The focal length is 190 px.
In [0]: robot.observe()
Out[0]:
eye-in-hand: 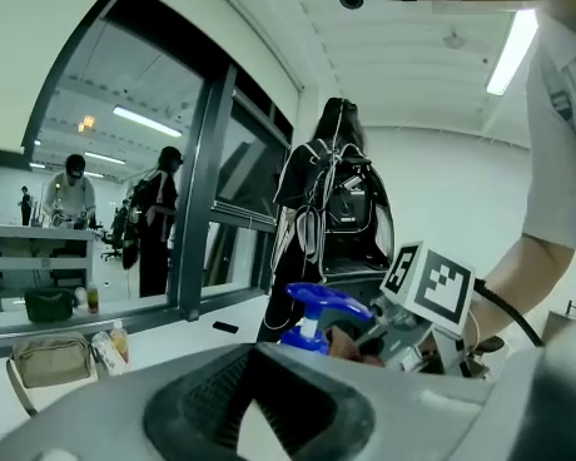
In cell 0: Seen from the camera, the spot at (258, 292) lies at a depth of 1.72 m.
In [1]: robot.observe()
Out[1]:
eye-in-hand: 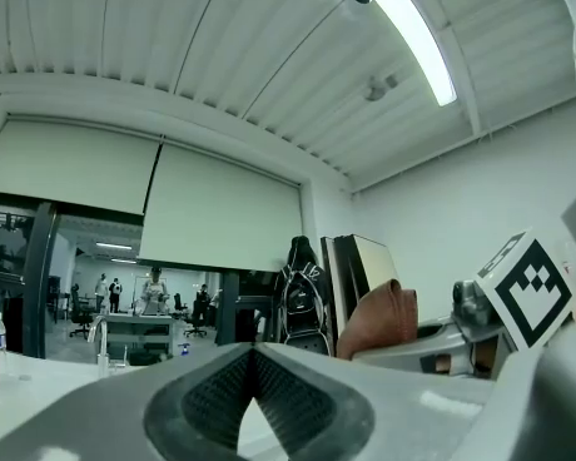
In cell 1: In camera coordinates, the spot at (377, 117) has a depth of 1.96 m.
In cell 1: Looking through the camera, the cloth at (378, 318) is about 0.17 m away.
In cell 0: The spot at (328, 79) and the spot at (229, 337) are 2.63 m apart.
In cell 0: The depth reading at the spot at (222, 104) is 1.00 m.
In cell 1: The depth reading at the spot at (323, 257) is 2.14 m.
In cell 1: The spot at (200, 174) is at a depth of 1.70 m.
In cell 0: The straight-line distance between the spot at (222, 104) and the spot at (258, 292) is 1.56 m.
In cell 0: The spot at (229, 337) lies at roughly 0.88 m from the camera.
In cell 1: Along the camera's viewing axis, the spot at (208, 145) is 1.76 m out.
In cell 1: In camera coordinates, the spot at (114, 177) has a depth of 1.14 m.
